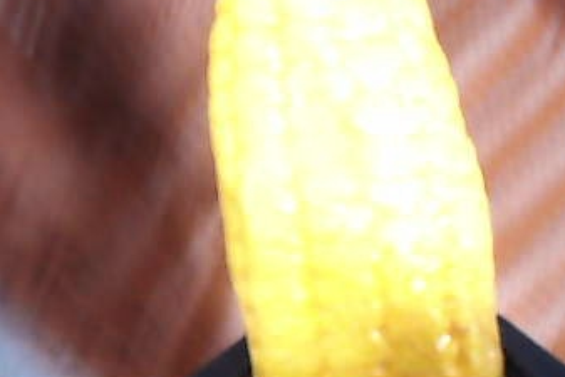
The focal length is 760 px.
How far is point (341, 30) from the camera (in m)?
0.094
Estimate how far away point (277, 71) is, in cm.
9.3
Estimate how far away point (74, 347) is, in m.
0.269
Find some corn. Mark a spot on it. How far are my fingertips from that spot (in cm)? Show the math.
Where the fingertips would meet: pixel (384, 342), depth ≈ 13.3 cm
Corn: pixel (356, 200), depth ≈ 9.1 cm
Forward = object depth − fingertip depth = 9.1 − 13.3 = -4.2 cm
Right of the fingertips ≈ -0.3 cm
Down from the fingertips ≈ -2.6 cm
Total distance = √(forward² + right² + down²) = √((-4.2)² + (-0.3)² + (-2.6)²) = 4.9 cm
